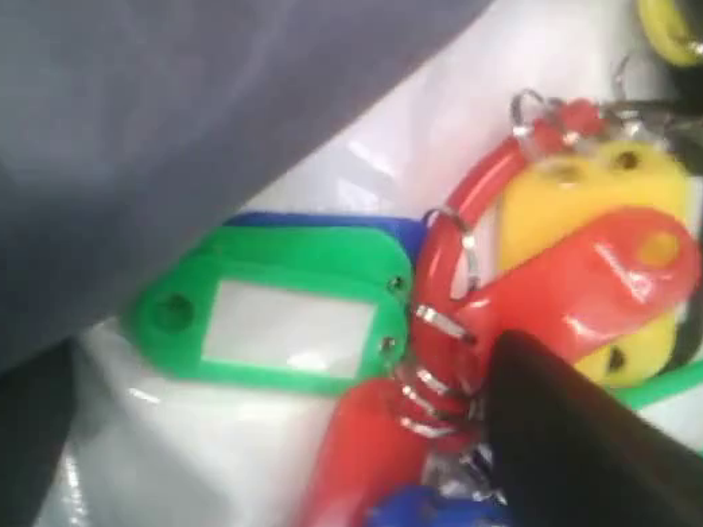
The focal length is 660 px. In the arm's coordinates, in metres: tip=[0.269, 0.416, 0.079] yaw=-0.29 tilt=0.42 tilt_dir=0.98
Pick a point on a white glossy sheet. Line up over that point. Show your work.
White glossy sheet: at (193, 483)
Where the gripper would land: (281, 373)
Gap right in the picture: about -0.015 m
Gap up in the picture: about -0.012 m
Picture right, in the arm's axes = (cos(yaw), sin(yaw)) = (cos(-0.29), sin(-0.29)) = (0.958, -0.286)
Picture up, in the arm's axes = (-sin(yaw), cos(yaw)) = (0.286, 0.958)
Move = gap right * picture right + gap up * picture up = -0.015 * (0.958, -0.286) + (-0.012) * (0.286, 0.958) = (-0.018, -0.007) m
New position = tip + move = (0.269, 0.416) + (-0.018, -0.007) = (0.251, 0.409) m
Distance to move = sqrt((-0.018)^2 + (-0.007)^2) = 0.019 m
Lined up before the move (within 0.02 m)? 0.019 < 0.02, so yes
